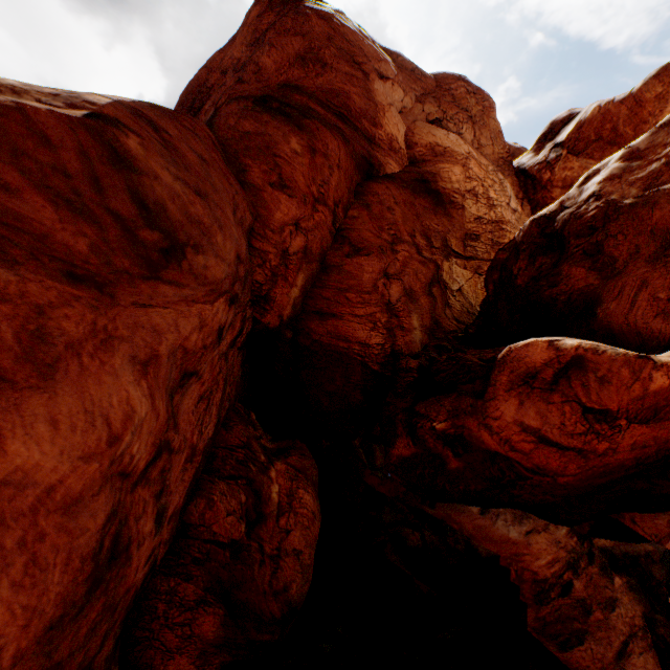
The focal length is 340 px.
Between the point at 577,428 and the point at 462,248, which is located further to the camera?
the point at 462,248

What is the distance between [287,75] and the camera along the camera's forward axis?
16297 mm

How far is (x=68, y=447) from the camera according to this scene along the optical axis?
21.1ft

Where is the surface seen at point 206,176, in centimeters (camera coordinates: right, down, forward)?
(-431, -533, 1126)

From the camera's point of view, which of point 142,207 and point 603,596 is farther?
point 603,596

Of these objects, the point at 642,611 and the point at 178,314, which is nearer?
the point at 178,314

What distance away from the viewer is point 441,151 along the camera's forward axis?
59.1ft

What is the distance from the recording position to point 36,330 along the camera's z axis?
6.56 metres

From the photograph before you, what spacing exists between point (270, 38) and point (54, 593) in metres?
23.4

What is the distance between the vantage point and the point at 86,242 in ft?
25.4

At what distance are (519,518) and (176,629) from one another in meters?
12.1

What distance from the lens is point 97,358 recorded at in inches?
289

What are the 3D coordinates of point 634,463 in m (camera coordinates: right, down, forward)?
(7.90, 3.38, 8.82)

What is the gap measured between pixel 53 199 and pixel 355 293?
35.6 ft

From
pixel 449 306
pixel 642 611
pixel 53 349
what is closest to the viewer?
pixel 53 349

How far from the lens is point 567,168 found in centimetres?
2234

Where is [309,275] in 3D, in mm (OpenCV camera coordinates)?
(-1215, -2803, 15875)

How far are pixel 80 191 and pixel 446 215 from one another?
15.5 meters

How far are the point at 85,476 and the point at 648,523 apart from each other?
16921 mm

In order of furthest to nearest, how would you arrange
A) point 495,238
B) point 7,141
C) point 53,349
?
point 495,238 > point 7,141 > point 53,349

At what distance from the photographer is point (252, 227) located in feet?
46.0

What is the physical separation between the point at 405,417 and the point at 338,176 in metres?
11.1

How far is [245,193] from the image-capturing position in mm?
13992
